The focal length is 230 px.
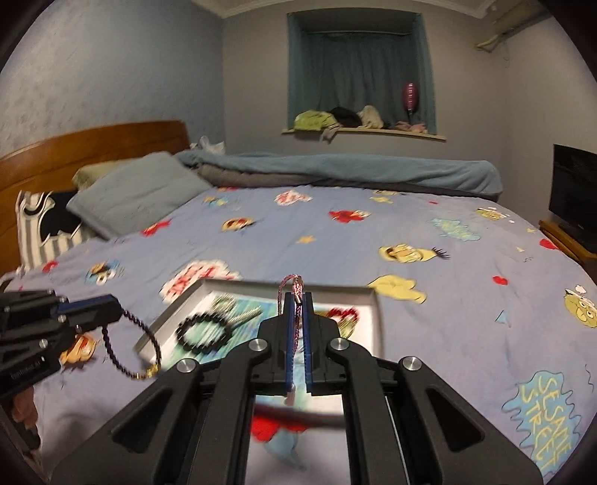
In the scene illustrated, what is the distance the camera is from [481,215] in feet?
2.05

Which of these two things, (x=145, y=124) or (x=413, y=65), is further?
(x=413, y=65)

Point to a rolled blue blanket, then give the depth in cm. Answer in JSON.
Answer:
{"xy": [335, 168], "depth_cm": 105.6}

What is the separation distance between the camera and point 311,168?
1077mm

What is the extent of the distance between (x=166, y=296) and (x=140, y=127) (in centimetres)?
141.6

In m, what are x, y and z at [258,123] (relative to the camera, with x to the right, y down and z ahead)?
(-0.381, -1.252, 2.130)

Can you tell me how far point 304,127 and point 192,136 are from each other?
1.04 m

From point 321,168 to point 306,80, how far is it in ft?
5.63

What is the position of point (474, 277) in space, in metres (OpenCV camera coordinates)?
(0.344, 0.063, 0.340)

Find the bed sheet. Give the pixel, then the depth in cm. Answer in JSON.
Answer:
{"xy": [410, 336], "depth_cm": 25.6}

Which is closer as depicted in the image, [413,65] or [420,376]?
[420,376]

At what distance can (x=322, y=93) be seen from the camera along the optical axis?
7.431 ft

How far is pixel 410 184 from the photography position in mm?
943

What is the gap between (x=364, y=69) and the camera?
2040 mm

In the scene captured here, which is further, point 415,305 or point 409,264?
point 409,264

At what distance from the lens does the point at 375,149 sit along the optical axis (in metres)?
1.96

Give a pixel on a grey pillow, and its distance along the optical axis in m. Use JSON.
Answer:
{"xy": [137, 194], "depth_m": 0.796}

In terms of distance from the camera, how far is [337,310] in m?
0.32

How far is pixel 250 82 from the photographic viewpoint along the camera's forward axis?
1938 millimetres

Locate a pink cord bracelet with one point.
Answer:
(296,284)

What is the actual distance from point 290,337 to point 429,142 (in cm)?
233.7
